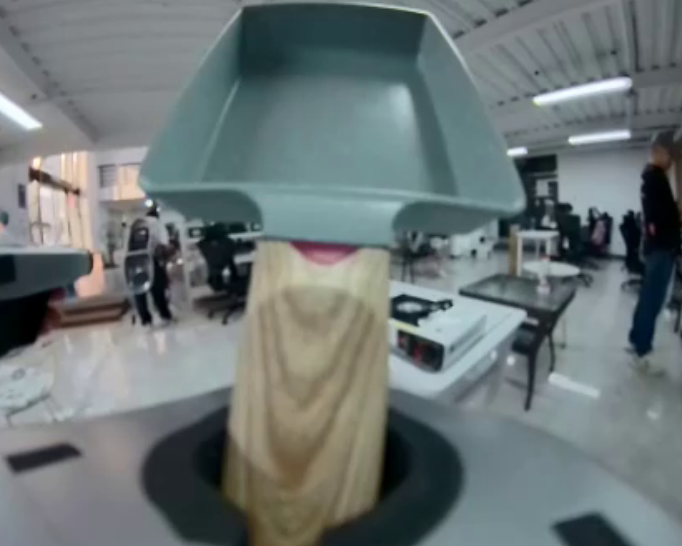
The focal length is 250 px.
- Estimate the depth separation of the spot at x=197, y=303 relative to the spot at x=286, y=318. Give it in metres. A rough figure will do.
= 3.5
- distance the stove at x=443, y=327 and the spot at x=197, y=303
Give it in metres. A rough figure will do.
= 3.8
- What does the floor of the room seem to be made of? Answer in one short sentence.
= It looks like shiny, pale tile or a similar polished hard surface.
- How far off is the stove at x=443, y=327 from whoever took this picture (metres)? A rough figure will do.
= 0.6
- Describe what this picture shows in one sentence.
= A wrist or gripper camera looks along a wood-grain handle to a pale teal pan, with a portable stove on a white table, other tables, office chairs and people in a large bright room behind it.
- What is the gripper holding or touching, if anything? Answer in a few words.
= A wood-grain handle
